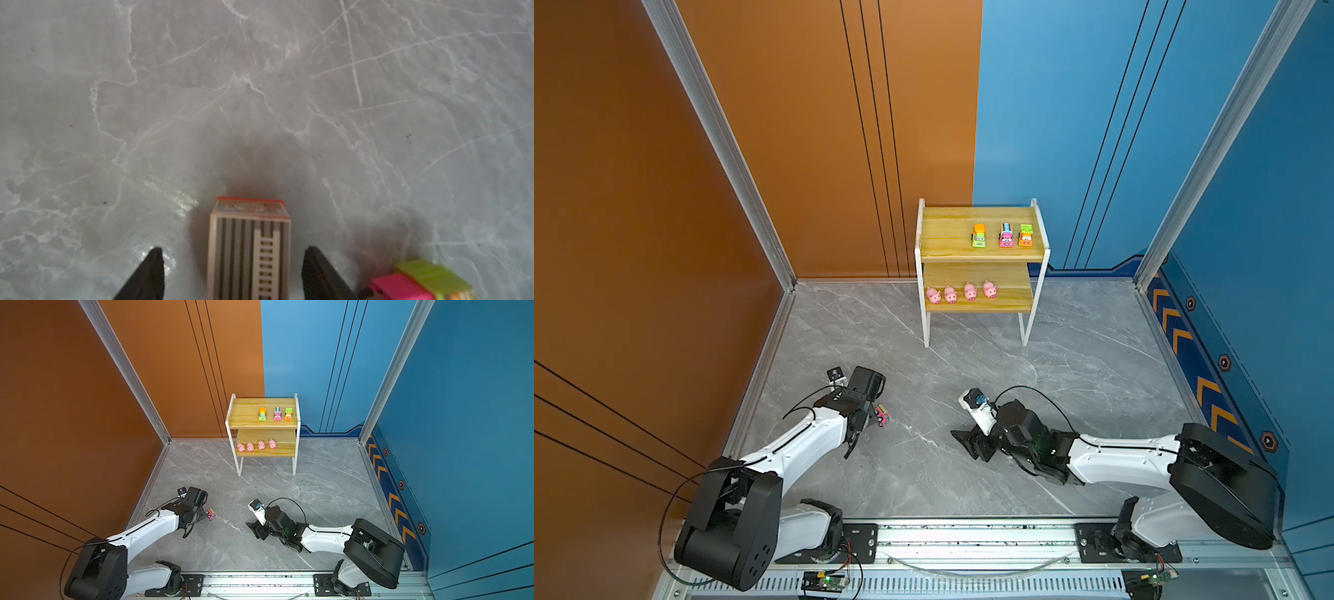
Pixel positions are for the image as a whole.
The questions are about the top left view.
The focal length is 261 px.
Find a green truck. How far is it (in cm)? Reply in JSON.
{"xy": [249, 264], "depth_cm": 8.3}
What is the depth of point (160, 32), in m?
0.13
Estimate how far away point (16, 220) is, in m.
0.12
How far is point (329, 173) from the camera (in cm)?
11.7
